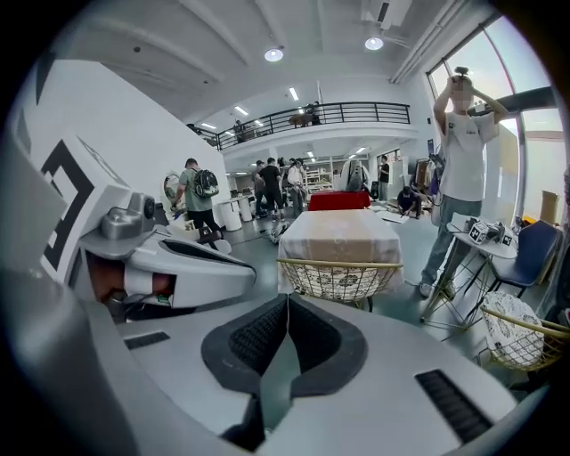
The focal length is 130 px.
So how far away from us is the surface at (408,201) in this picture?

It's roughly 2.63 meters from the lens.

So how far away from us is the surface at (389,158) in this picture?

It's roughly 4.44 meters from the lens.

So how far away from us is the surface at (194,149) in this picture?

It's roughly 2.45 meters from the lens.

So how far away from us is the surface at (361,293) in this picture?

It's roughly 0.48 meters from the lens.

